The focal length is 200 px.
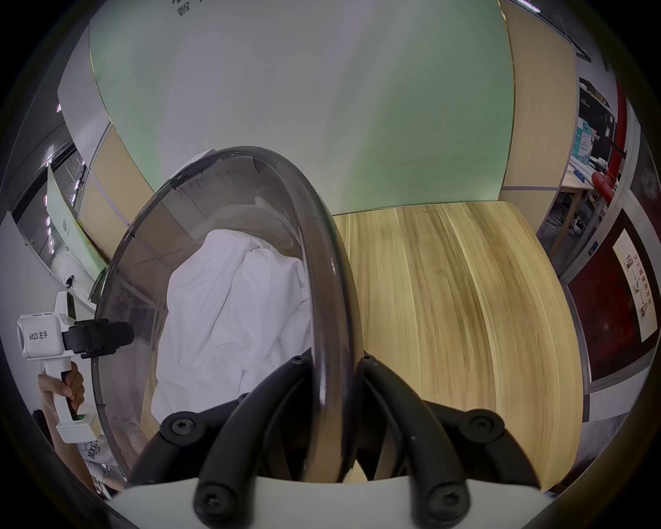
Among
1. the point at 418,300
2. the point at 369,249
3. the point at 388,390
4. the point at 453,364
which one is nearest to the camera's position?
the point at 388,390

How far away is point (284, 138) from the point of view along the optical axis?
0.40 m

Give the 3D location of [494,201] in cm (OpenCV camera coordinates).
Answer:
(50.5, -19.4, 44.0)

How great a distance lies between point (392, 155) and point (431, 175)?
4.80 inches

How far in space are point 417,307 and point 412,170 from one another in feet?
1.10

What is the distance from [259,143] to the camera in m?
0.40

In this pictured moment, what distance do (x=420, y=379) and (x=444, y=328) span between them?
4.03 inches

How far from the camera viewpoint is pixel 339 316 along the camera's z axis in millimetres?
84

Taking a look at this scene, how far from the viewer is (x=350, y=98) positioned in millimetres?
312

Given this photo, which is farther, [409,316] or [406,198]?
[406,198]

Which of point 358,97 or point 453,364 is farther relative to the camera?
point 358,97

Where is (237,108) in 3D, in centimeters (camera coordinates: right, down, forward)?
(-21.6, -36.4, 32.4)

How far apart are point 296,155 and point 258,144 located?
0.10m

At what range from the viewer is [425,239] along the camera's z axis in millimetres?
434

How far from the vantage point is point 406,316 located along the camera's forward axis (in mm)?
342

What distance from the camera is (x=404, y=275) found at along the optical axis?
0.39 m

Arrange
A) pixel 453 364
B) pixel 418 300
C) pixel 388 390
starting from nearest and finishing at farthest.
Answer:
pixel 388 390 → pixel 453 364 → pixel 418 300

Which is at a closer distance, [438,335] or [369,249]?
[438,335]

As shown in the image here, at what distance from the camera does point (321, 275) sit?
0.09 meters

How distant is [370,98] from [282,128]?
209 mm

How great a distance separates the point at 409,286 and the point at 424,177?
295 mm

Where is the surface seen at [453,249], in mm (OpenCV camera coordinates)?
(285, -35, 395)

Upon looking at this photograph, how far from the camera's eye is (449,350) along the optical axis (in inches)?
11.13
